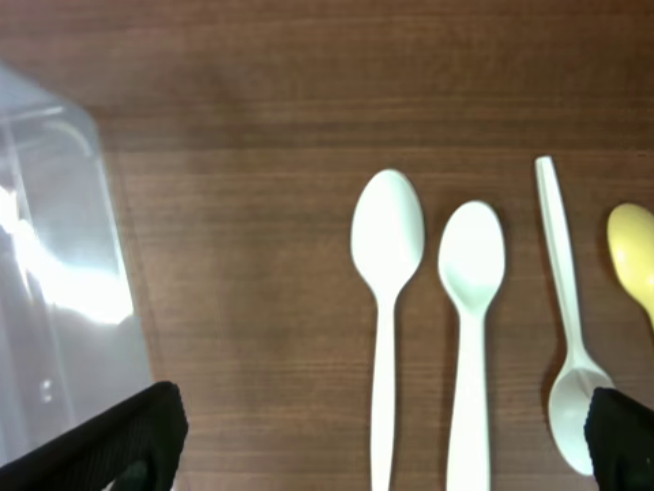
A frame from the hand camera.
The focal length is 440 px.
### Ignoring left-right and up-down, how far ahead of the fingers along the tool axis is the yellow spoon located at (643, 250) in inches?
5.1 inches

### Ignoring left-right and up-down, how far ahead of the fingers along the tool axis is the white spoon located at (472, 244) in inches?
5.1 inches

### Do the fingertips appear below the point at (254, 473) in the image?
no

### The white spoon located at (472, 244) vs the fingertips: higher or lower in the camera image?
higher

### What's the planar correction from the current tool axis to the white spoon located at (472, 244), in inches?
1.7 inches right / 0.8 inches down

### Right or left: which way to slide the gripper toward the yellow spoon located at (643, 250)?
right

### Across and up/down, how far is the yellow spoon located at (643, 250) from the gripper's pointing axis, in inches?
5.1 inches right / 0.9 inches down

